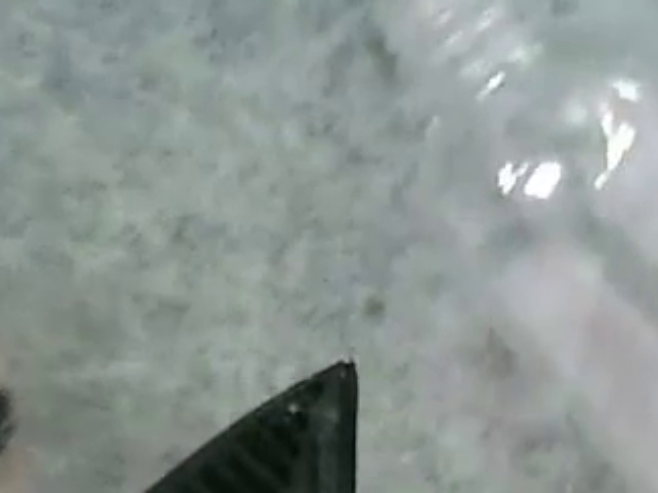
The uncapped bottle near (628, 270) and the spot at pixel (37, 343) differ in depth, and the closer of them is the uncapped bottle near (628, 270).
The spot at pixel (498, 366) and the spot at pixel (606, 72) differ in depth, and the closer of them is the spot at pixel (606, 72).
The spot at pixel (388, 143) and the spot at pixel (94, 382) differ in depth, and the closer of them is the spot at pixel (388, 143).
Seen from the camera, the spot at pixel (380, 412) lies at a depth of 181 mm.
The z-distance from the camera to the spot at pixel (498, 406) is 174 mm.
